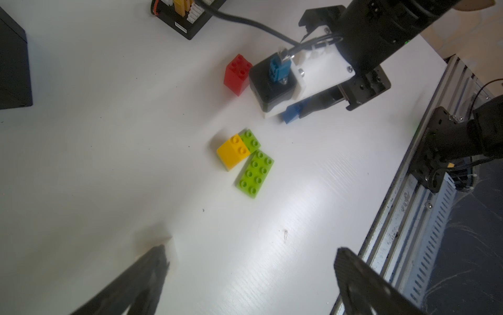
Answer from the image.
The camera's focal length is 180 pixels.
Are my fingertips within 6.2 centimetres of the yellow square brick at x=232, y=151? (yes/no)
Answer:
No
